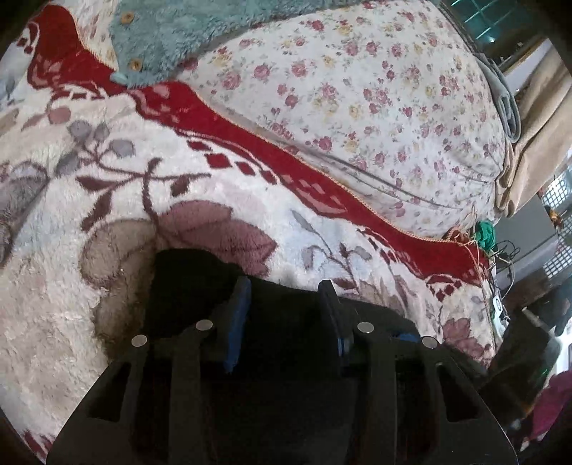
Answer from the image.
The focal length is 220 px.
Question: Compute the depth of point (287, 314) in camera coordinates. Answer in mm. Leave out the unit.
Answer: 125

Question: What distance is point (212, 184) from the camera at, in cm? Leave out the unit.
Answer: 18.2

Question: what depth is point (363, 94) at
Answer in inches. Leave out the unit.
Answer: 12.6

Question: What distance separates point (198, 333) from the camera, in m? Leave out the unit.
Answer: 0.072

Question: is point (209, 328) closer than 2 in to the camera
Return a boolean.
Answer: False

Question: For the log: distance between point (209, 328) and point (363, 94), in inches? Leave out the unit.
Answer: 16.3

